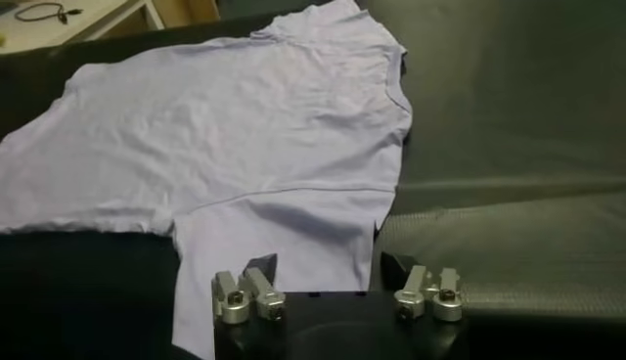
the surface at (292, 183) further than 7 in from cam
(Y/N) Y
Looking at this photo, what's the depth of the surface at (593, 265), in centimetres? around 20.2 cm
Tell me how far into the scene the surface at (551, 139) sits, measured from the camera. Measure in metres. around 0.273 m
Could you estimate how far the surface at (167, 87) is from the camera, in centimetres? around 45.6 cm
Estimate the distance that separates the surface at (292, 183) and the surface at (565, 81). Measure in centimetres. around 29.0 cm
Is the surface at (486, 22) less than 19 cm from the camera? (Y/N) N
